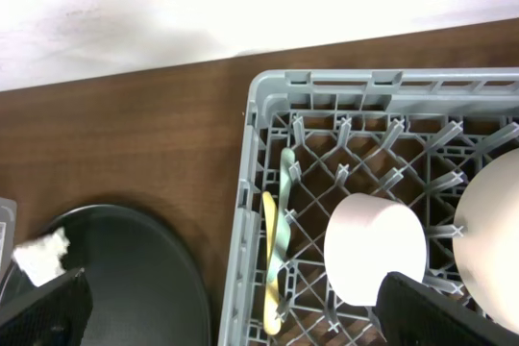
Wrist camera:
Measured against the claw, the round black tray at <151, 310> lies left.
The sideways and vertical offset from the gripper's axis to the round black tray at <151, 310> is 12.1 cm left and 29.6 cm down.
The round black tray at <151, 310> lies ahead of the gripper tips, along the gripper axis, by 25.0 cm.
